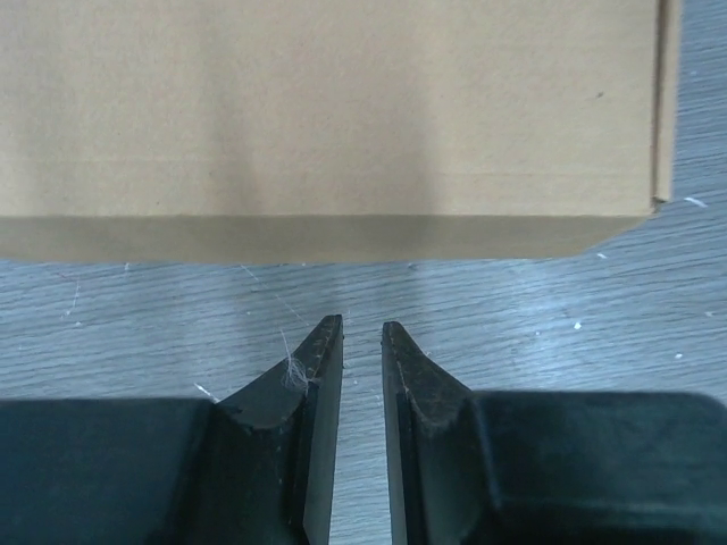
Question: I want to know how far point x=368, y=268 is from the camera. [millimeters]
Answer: about 197 mm

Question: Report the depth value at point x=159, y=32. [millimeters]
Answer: about 137 mm

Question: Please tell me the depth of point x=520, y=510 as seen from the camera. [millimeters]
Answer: about 30 mm

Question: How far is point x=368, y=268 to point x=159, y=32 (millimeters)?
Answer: about 115 mm

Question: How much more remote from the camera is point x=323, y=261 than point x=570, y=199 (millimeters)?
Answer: about 56 mm

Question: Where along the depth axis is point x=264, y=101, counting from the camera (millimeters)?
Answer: about 138 mm

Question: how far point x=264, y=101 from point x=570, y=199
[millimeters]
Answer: about 101 mm

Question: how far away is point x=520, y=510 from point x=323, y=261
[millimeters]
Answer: about 170 mm

